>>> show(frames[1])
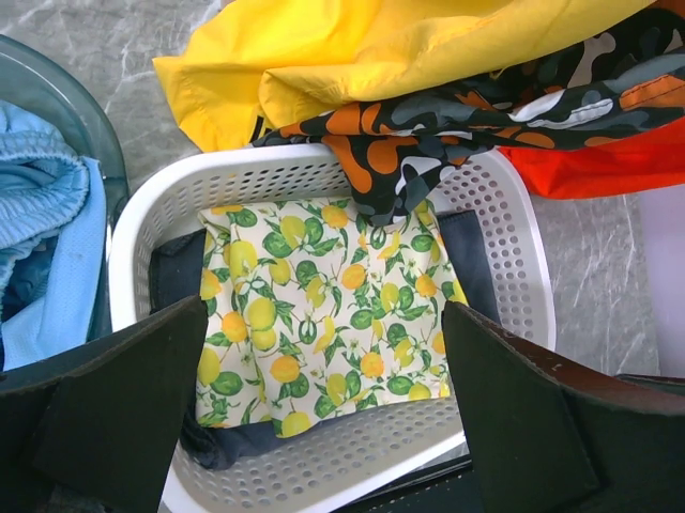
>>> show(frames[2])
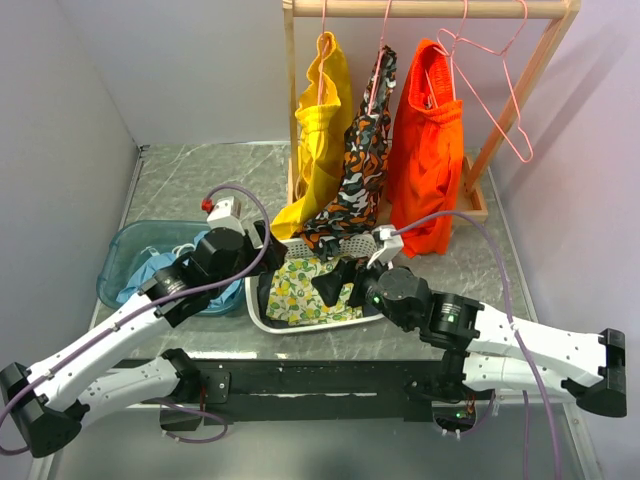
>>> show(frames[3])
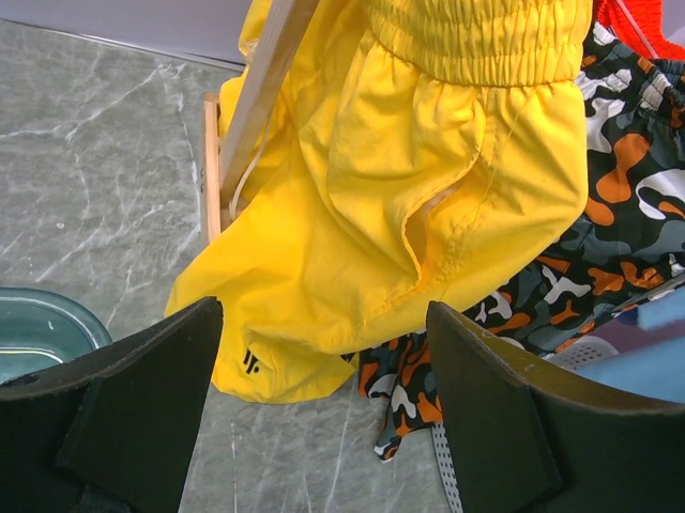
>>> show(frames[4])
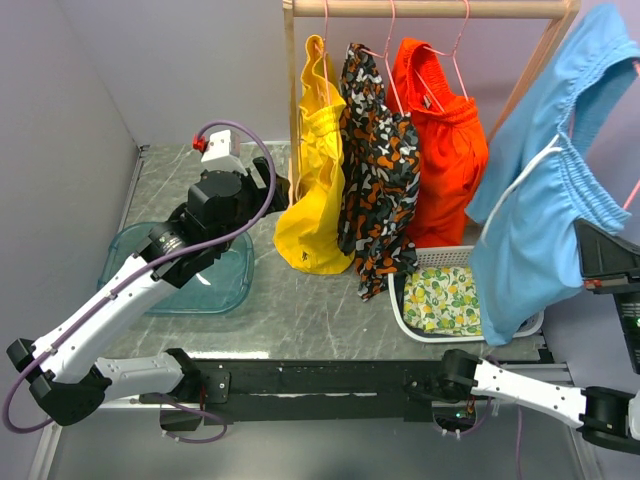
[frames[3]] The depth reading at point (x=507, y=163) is 19.2 centimetres.
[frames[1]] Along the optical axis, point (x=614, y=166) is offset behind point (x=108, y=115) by 12.9 centimetres.
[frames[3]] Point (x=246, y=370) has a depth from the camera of 46.4 centimetres.
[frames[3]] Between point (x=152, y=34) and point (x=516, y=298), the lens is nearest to point (x=516, y=298).
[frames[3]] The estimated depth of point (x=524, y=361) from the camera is 9.0 centimetres.
